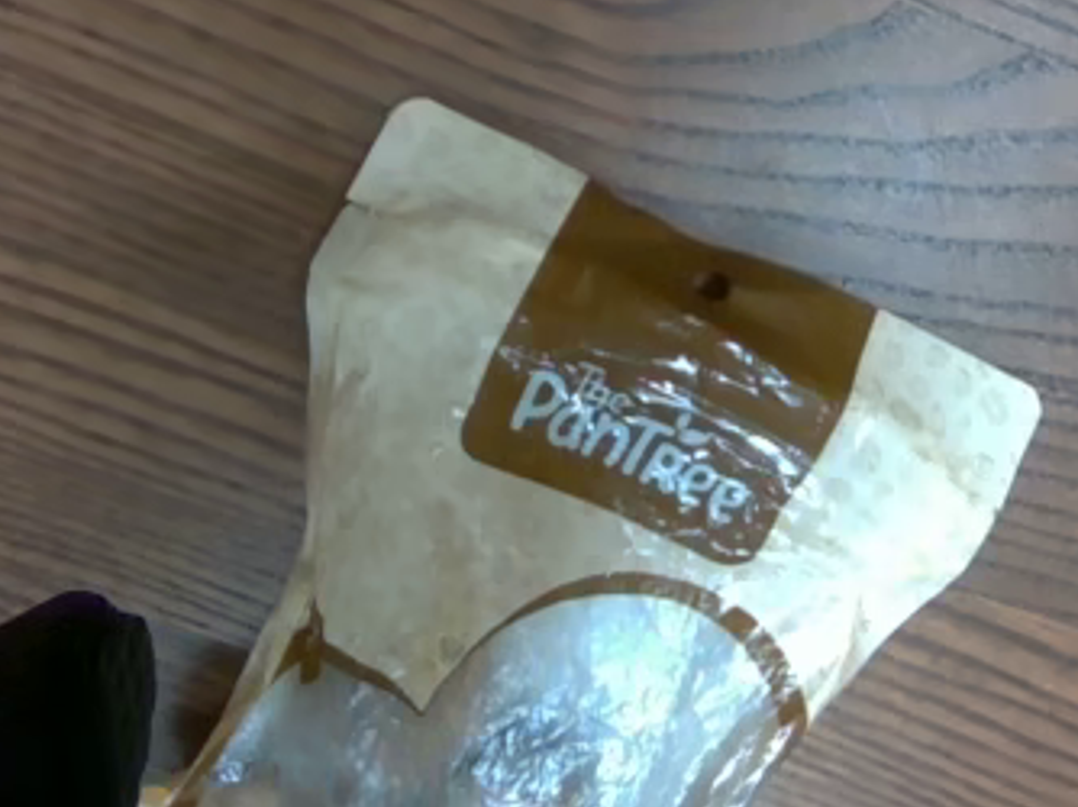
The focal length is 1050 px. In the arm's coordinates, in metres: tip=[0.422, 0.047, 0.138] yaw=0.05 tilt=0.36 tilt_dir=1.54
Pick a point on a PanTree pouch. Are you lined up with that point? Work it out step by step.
PanTree pouch: at (660, 463)
Going straight down, the gripper lands at: (619, 395)
Error right in the image ≈ 0.008 m
Error up in the image ≈ -0.014 m
Image right, in the arm's axes = (cos(yaw), sin(yaw)) = (cos(0.05), sin(0.05)) = (0.999, 0.050)
Image up, in the arm's axes = (-sin(yaw), cos(yaw)) = (-0.050, 0.999)
Move = error right * image right + error up * image up = 0.008 * (0.999, 0.050) + (-0.014) * (-0.050, 0.999) = (0.009, -0.014) m
Target = tip + move = (0.422, 0.047) + (0.009, -0.014) = (0.431, 0.033) m
Distance to move = sqrt(0.009^2 + (-0.014)^2) = 0.017 m
Lined up (within 0.02 m)? 0.017 < 0.02, so yes
